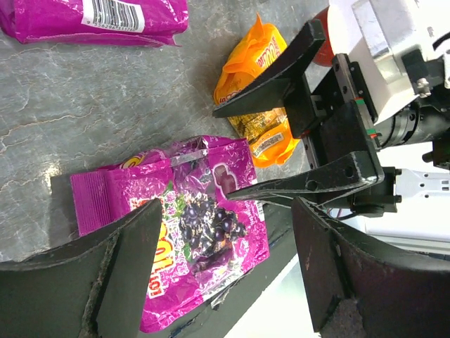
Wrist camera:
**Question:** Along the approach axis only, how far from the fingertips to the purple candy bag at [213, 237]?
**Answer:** 0.035 m.

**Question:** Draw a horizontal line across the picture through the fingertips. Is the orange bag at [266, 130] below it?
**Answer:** No.

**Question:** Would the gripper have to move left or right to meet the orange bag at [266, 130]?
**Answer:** Right.

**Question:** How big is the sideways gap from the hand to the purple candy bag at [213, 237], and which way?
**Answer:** 0.013 m left.

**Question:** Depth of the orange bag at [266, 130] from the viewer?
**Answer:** 0.362 m.

